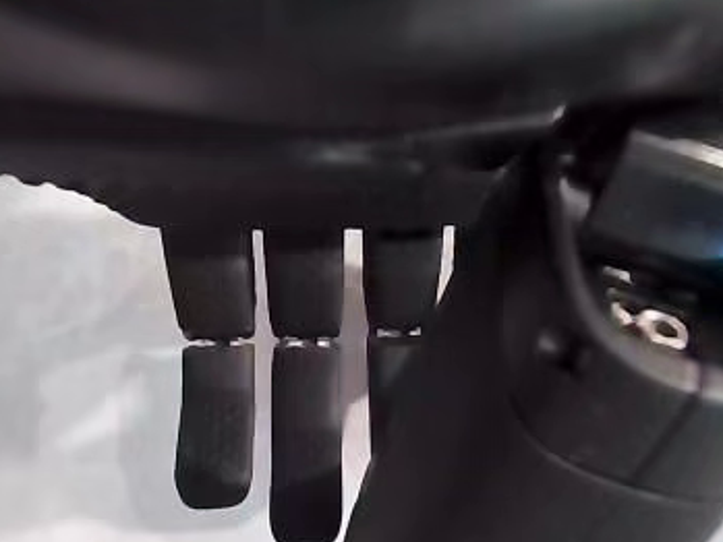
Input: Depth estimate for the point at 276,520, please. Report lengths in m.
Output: 0.131 m.
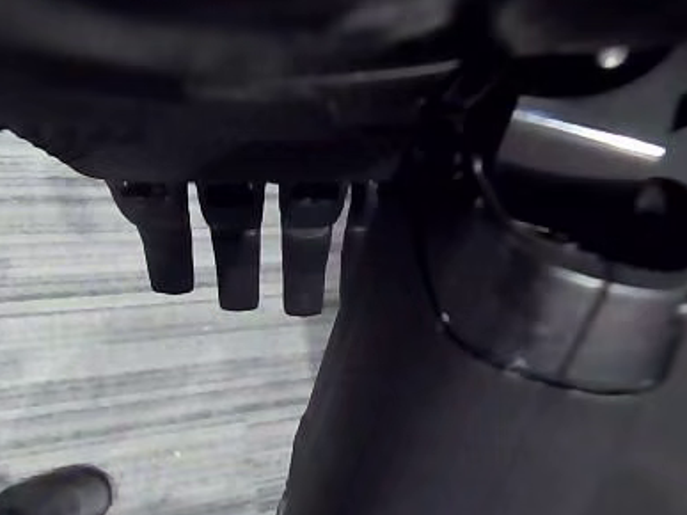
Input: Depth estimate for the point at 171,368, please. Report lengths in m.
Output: 0.605 m.
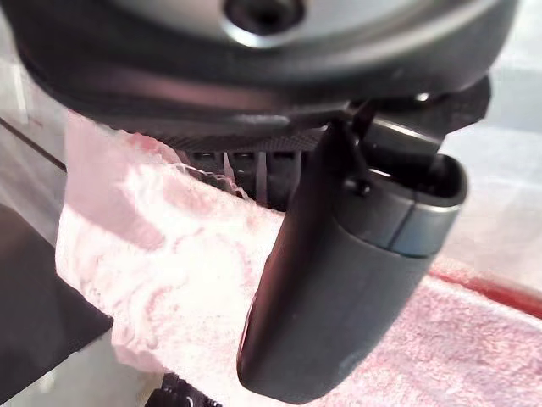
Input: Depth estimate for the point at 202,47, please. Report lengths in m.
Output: 0.040 m.
